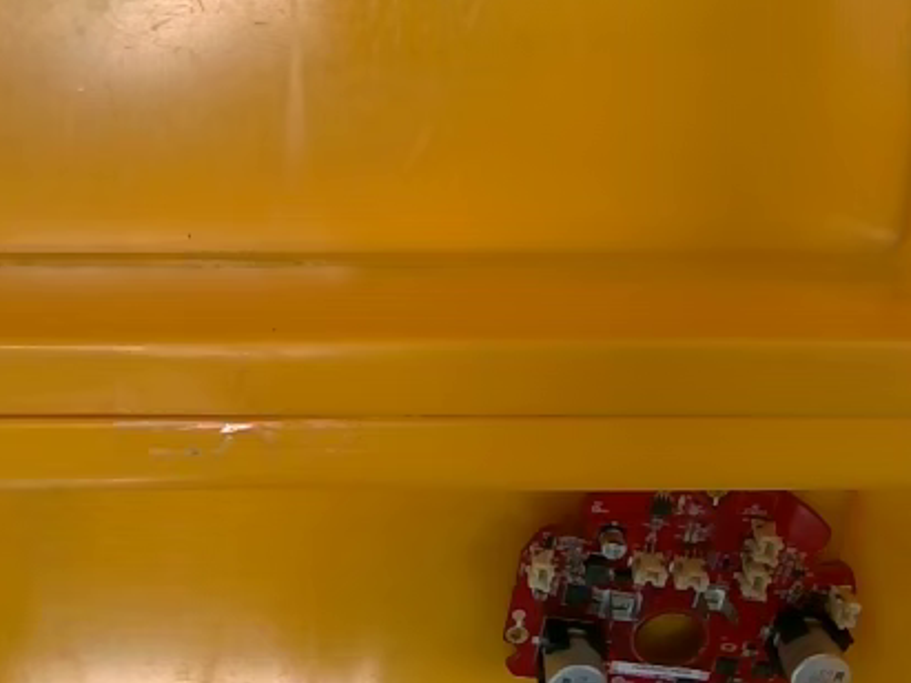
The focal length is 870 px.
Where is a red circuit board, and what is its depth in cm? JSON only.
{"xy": [692, 595], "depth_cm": 23.2}
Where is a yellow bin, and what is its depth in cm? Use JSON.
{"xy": [289, 147], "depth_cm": 21.6}
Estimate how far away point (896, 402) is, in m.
0.16
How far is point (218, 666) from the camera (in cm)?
25.1
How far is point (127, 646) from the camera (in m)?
0.25
